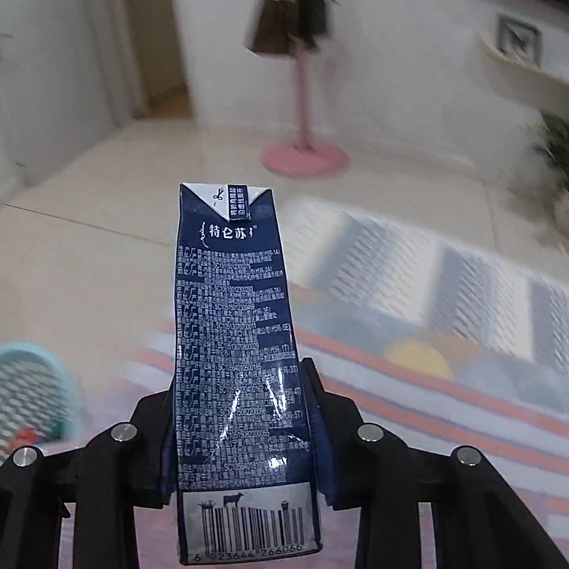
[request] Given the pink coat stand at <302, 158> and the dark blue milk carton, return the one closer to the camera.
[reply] The dark blue milk carton is nearer.
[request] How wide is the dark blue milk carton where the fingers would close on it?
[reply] About 0.036 m.
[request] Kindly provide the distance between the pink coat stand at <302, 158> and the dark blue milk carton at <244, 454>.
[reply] It's about 1.386 m.
